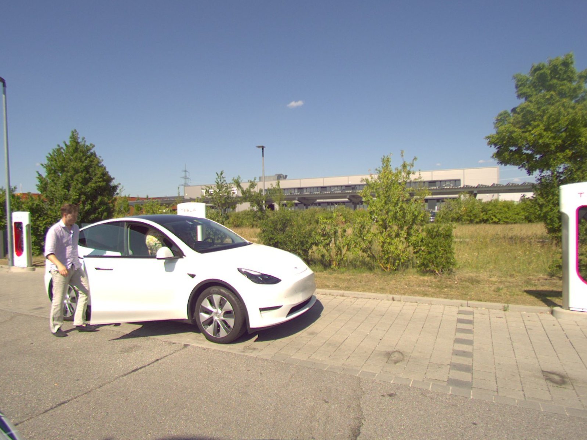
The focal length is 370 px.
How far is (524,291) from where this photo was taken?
22.8ft

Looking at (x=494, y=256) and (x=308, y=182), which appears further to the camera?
(x=308, y=182)

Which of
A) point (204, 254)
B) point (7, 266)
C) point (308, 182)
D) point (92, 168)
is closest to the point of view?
point (204, 254)

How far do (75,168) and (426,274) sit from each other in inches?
672

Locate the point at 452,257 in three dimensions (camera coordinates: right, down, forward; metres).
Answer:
(3.33, 0.76, 7.91)

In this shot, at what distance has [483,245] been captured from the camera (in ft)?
39.4

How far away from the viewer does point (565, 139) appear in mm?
9627

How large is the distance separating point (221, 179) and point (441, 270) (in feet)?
93.2

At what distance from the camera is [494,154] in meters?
11.6

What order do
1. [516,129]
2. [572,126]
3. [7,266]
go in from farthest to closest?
[7,266]
[516,129]
[572,126]

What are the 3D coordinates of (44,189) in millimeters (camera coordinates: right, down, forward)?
(-12342, -1483, 17412)

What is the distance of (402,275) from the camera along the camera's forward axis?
8.32m

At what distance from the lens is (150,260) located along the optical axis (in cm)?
458

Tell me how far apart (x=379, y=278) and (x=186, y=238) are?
14.5 ft

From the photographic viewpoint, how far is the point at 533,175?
10.9 metres

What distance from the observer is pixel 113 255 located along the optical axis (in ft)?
17.2

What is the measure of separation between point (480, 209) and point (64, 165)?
25609 millimetres

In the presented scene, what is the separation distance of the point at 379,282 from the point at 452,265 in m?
1.61

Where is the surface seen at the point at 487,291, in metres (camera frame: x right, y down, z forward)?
(3.58, 1.29, 7.04)

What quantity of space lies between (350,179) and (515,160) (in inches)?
2426

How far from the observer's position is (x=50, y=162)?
17.5 meters

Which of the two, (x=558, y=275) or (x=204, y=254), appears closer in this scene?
(x=204, y=254)

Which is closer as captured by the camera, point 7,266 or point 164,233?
point 164,233
